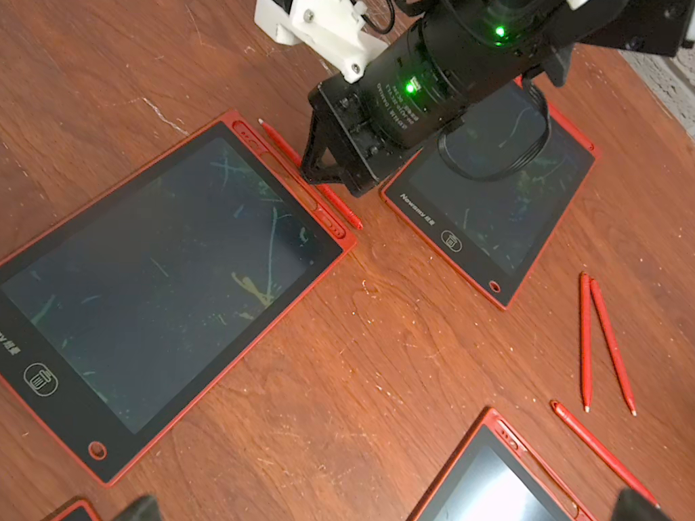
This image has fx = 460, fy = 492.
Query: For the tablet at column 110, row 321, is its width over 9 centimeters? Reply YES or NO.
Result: YES
